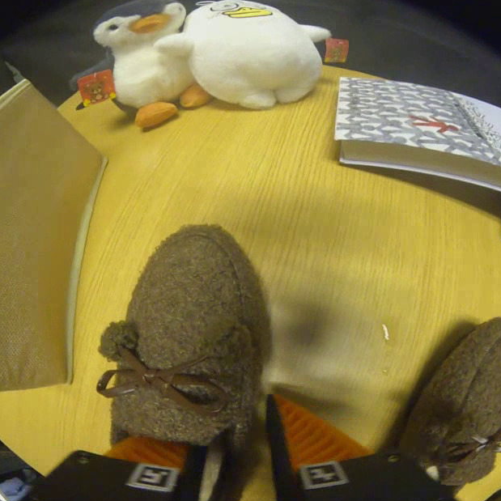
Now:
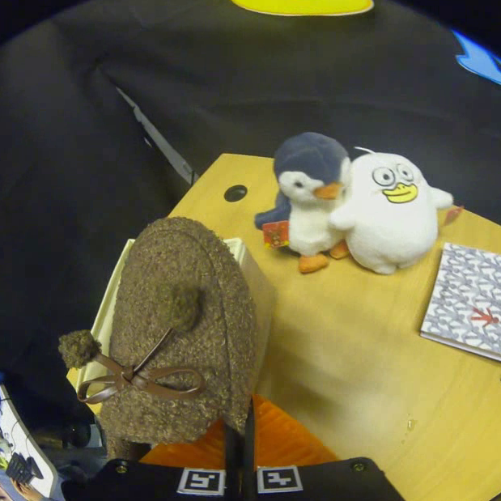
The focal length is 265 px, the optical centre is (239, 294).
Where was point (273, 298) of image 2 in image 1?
[101, 165]
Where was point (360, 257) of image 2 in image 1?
[213, 84]
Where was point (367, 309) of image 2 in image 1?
[240, 147]
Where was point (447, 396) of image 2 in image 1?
[428, 258]
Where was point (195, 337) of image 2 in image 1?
moved
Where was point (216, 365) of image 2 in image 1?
moved
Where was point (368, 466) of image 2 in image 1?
on the gripper
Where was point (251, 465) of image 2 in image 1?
on the gripper
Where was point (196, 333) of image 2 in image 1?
moved
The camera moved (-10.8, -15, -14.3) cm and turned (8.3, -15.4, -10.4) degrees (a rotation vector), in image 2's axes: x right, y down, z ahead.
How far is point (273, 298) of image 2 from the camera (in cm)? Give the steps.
In image 1: (101, 165)
Lens distortion: too large to triangulate
Estimated depth ≈ 42.3 cm
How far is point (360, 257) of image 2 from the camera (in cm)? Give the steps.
In image 1: (213, 84)
Lens distortion: too large to triangulate
Estimated depth ≈ 36.2 cm
